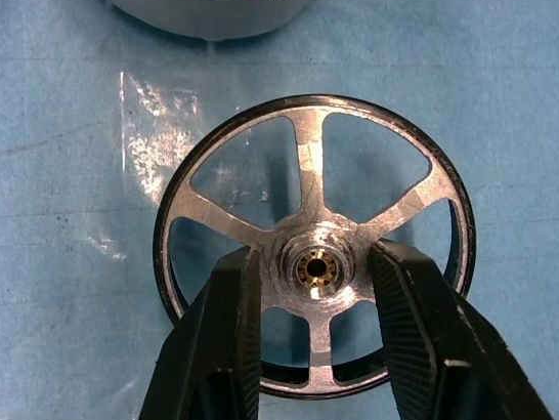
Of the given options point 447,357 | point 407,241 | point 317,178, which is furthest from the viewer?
point 407,241

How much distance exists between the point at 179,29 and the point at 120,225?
5.7cm

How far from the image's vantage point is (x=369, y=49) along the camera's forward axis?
0.447ft

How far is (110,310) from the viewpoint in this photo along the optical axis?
11.2 cm

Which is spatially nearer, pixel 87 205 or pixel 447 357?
pixel 447 357

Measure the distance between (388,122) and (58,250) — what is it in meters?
0.09

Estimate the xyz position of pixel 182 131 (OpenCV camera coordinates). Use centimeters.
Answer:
(-3.0, -2.4, 12.4)

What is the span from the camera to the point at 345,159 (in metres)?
0.13

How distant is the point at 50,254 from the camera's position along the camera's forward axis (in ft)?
0.36

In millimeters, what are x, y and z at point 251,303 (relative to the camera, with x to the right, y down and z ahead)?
(-5, 18, 77)

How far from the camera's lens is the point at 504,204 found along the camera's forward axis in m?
0.14

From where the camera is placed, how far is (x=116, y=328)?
0.11 meters

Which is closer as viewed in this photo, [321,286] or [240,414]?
[240,414]

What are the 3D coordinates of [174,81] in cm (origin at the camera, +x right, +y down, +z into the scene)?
(-3.3, -4.0, 12.4)

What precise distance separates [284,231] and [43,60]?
8.9cm

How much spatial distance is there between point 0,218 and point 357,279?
9.5cm

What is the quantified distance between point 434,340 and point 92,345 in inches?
3.59

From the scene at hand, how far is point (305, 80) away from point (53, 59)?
77 mm

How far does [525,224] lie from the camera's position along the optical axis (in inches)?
5.73

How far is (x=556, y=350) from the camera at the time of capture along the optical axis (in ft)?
0.49

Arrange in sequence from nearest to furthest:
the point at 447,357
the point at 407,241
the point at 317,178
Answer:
the point at 447,357
the point at 317,178
the point at 407,241

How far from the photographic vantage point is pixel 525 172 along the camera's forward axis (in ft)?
0.48

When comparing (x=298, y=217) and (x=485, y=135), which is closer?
(x=298, y=217)
